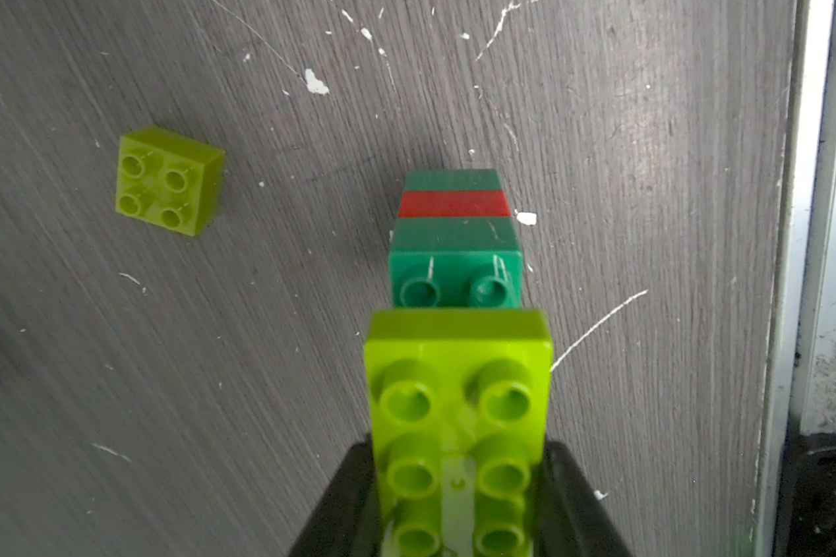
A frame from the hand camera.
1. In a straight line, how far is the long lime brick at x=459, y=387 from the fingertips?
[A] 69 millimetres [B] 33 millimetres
B
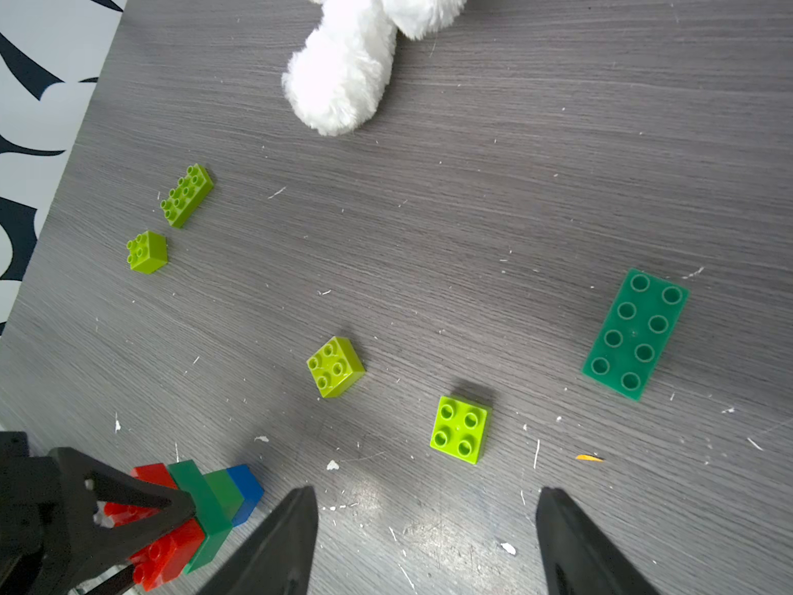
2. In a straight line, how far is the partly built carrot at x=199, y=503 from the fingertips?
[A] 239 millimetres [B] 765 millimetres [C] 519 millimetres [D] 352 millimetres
A
